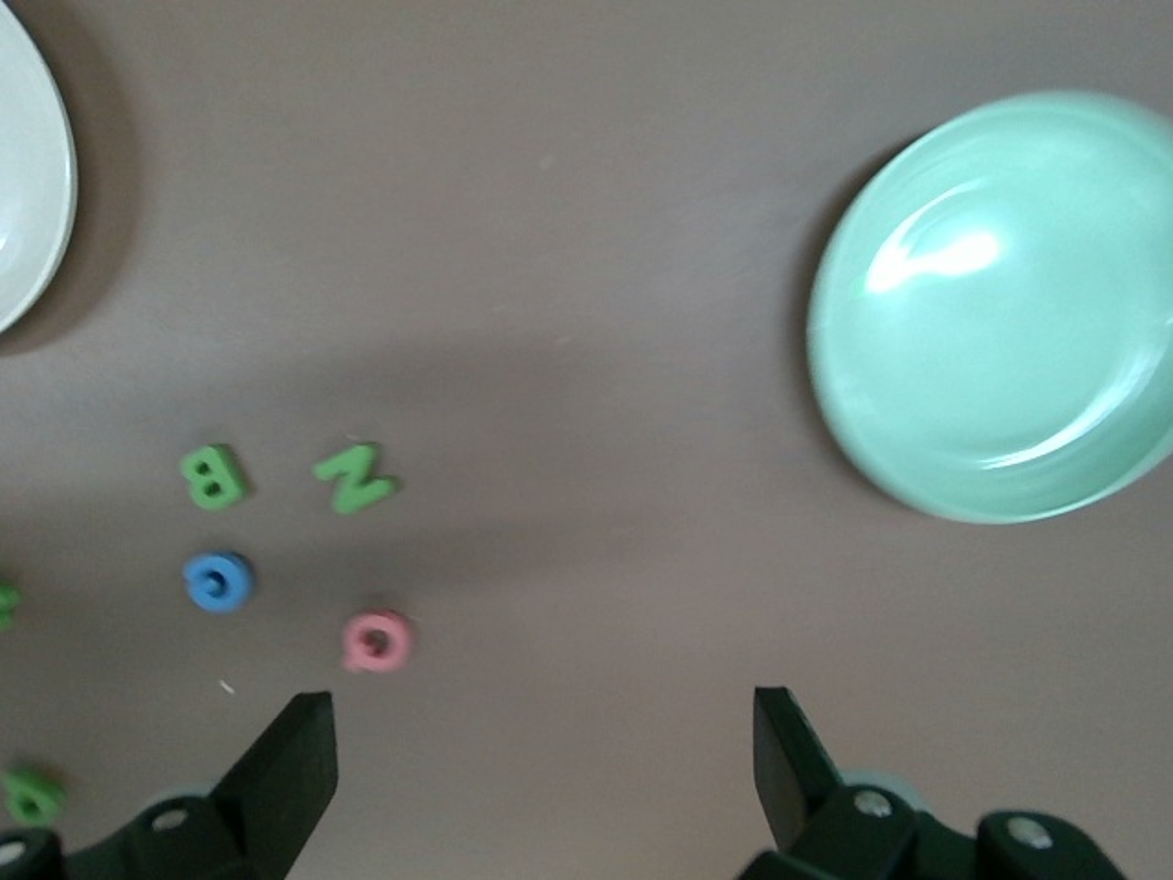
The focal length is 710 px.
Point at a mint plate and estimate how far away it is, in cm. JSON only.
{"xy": [999, 312], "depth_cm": 34.9}
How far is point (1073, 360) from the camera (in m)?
0.354
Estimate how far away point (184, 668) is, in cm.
39.2
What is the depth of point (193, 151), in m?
0.343
